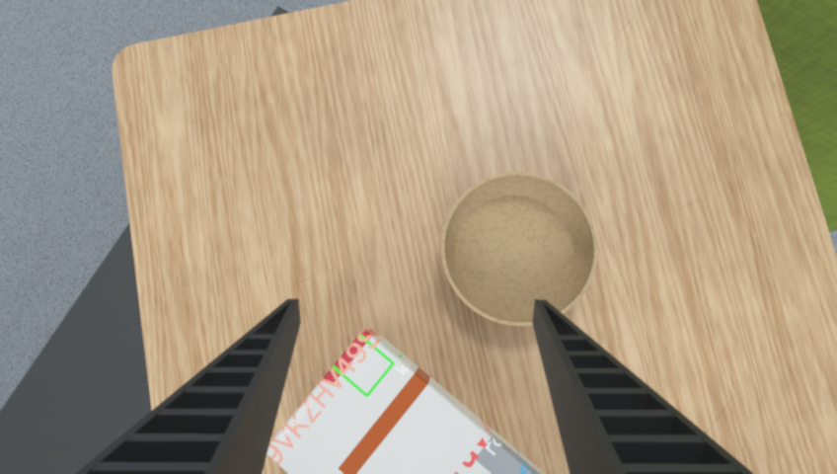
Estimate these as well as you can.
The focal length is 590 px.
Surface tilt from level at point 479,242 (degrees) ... 0
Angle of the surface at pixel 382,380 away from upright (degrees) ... 90
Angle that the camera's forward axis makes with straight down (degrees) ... 9
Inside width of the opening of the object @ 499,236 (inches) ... 2.8
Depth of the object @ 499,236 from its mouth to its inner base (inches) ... 0.7
